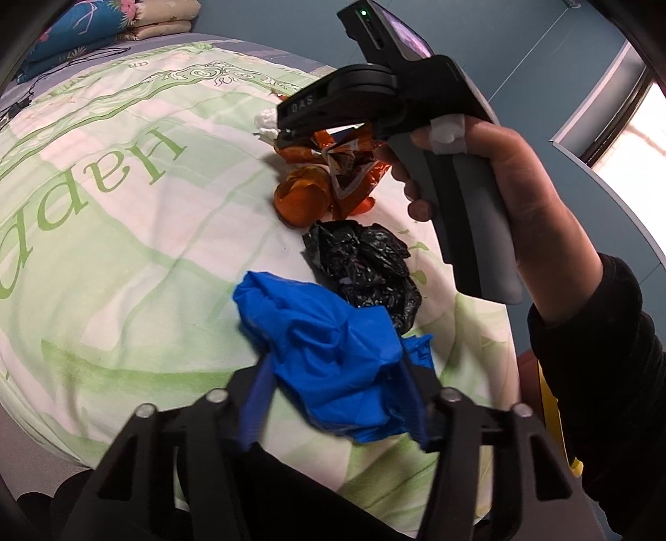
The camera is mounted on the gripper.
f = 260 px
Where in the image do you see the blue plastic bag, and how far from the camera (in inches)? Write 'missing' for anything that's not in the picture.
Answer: [333, 358], 4 inches
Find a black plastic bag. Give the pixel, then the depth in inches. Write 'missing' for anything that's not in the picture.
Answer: [366, 266], 6 inches
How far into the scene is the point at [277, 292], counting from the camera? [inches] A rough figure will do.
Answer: about 4 inches
